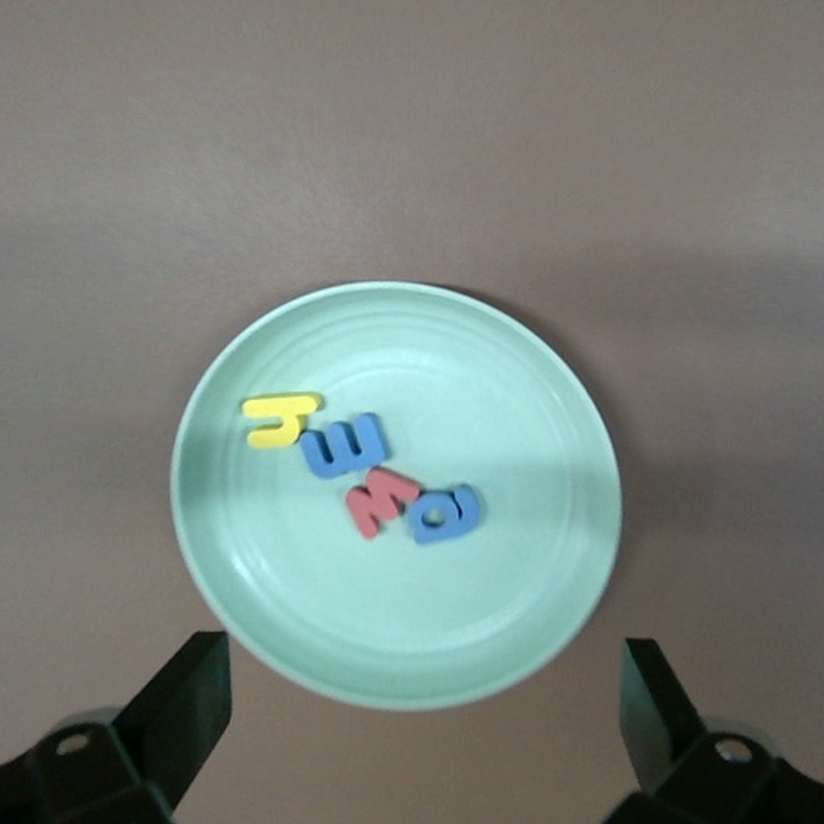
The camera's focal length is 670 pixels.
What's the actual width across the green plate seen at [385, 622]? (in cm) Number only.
19.8
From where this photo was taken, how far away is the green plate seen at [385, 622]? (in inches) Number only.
13.0
